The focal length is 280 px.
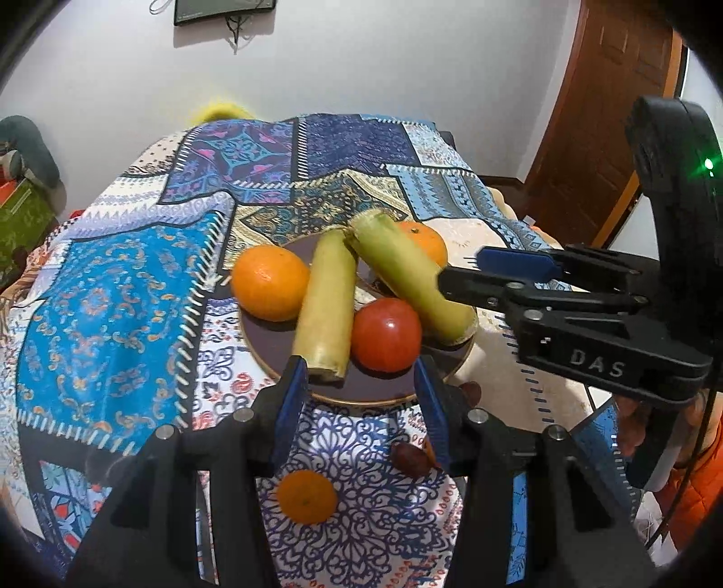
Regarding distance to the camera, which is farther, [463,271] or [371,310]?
[371,310]

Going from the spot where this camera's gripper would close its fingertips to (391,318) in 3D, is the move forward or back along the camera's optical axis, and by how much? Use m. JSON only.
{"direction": "forward", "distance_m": 0.037}

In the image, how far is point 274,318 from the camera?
7.44 inches

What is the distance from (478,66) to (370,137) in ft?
4.35

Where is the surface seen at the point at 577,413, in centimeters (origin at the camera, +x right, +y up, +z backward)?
(20.1, -11.4, -18.3)

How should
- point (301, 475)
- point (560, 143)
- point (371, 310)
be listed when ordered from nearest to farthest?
1. point (301, 475)
2. point (371, 310)
3. point (560, 143)

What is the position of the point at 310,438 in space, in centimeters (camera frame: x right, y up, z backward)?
(-3.4, -9.4, -15.7)

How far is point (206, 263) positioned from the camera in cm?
23.2

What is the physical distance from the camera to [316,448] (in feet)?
0.51

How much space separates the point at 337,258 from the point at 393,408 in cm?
11.0

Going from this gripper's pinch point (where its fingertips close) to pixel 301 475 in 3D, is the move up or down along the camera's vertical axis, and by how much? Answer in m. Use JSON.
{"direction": "down", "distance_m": 0.068}

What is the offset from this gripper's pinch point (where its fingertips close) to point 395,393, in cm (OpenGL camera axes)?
(2.0, -2.8, -3.2)

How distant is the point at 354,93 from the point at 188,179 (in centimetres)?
107.5

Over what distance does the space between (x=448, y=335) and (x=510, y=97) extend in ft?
6.25

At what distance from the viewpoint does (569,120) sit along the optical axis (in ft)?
4.09

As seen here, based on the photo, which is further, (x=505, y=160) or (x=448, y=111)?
(x=505, y=160)

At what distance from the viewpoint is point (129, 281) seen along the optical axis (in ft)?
0.62

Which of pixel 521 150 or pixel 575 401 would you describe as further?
pixel 521 150

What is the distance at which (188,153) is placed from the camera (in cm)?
32.5

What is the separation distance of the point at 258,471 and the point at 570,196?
215.9cm

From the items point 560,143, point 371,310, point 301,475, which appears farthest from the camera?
point 560,143

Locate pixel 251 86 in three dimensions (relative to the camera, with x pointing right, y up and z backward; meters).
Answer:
(-0.462, 0.850, -0.850)

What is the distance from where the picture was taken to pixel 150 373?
16.1cm

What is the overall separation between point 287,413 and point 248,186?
348mm

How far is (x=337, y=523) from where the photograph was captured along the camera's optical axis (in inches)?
4.85

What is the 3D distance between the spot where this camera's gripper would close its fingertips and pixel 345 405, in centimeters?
3.9

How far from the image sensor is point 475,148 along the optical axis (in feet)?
5.05
